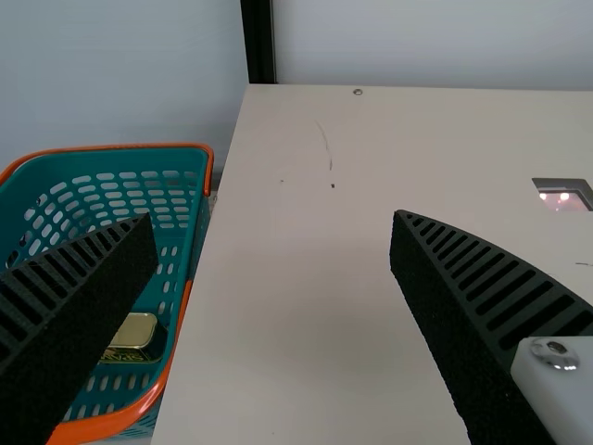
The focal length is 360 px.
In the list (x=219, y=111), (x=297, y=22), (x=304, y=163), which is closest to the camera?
(x=304, y=163)

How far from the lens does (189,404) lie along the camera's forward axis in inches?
10.16

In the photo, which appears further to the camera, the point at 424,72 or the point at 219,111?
the point at 219,111

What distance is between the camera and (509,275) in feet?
0.281

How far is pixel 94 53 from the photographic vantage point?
574 mm

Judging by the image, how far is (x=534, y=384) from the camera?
0.199 feet

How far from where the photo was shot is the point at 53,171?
520mm

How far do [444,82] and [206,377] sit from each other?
22.24 inches

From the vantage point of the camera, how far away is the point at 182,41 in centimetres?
55.6

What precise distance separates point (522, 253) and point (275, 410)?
0.884 ft

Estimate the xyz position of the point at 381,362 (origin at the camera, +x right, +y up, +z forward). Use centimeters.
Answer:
(6.5, -11.3, 27.8)

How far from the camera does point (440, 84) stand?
59.5cm

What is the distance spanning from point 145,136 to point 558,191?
662mm

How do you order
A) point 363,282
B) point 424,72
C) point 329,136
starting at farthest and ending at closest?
1. point 424,72
2. point 329,136
3. point 363,282

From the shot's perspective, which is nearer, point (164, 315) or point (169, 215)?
point (164, 315)

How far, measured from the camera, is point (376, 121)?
487 millimetres

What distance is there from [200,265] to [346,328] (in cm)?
14.5

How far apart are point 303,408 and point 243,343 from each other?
0.067m

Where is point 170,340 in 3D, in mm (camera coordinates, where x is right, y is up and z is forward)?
(-107, -105, 305)

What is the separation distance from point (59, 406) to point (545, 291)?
11.5 cm

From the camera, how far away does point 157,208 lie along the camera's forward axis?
60.4 centimetres

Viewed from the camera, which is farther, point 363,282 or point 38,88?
point 38,88

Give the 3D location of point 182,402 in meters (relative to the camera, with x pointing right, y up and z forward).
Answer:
(-0.082, -0.134, 0.259)
